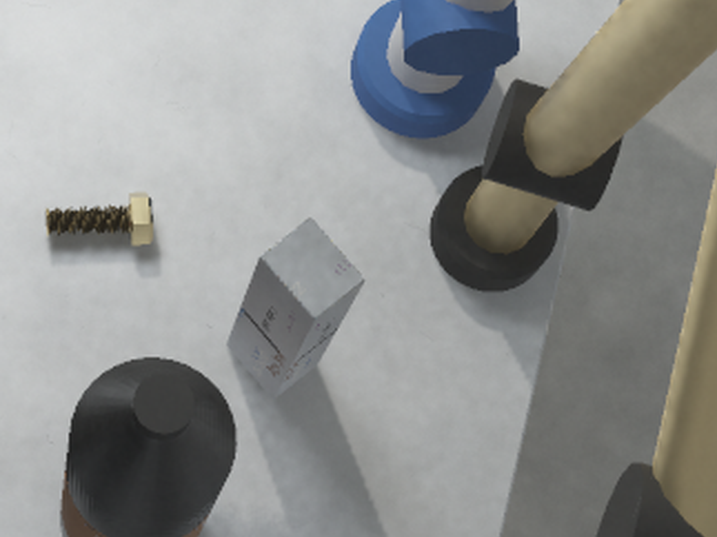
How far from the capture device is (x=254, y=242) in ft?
4.370

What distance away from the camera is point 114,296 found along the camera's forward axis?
1.305m

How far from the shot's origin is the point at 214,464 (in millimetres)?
1028

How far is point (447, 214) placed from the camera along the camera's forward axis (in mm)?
1322

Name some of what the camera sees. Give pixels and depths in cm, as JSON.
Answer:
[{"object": "bolt", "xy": [107, 218], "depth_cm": 129.7}, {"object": "box", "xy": [294, 307], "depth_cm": 114.0}, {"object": "bottle", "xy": [143, 469], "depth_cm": 100.3}]

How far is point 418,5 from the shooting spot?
123.8 centimetres
